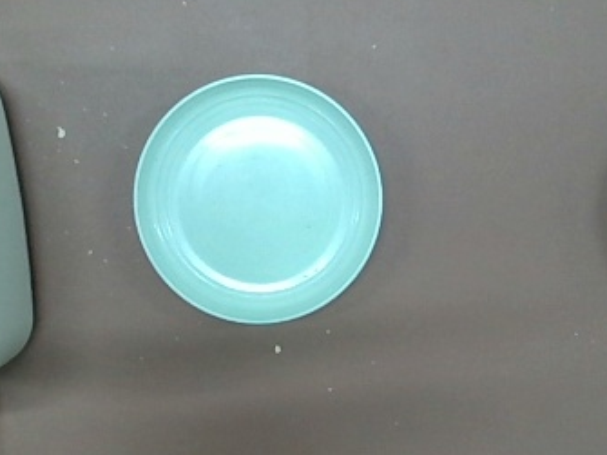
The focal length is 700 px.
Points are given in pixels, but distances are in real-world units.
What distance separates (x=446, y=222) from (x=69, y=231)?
0.317 metres

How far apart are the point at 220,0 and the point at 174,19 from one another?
0.128 ft

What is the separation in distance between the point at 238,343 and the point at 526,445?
0.895ft

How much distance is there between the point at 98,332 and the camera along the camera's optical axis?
59.4 cm

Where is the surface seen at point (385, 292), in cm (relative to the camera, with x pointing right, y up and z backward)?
(6.9, -5.6, -60.0)

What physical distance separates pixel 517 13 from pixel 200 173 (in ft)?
0.945

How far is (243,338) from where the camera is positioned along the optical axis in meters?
0.599

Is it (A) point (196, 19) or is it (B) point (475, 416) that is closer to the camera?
(A) point (196, 19)

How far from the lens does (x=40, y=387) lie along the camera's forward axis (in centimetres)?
59.6

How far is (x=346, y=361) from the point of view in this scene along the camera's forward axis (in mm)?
604

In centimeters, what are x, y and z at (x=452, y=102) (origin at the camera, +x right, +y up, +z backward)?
(12.2, 10.2, -58.8)

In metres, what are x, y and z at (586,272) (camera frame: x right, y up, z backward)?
(0.242, -0.039, -0.604)

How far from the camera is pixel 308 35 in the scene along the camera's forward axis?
57.9 centimetres

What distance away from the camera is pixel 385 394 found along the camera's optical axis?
60.8cm

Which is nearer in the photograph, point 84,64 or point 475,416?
point 84,64

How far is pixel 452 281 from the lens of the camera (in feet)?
1.972

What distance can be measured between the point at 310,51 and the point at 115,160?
18.3 centimetres

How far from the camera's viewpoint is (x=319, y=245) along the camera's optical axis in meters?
0.586

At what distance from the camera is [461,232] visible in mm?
598

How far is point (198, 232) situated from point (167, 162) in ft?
0.206
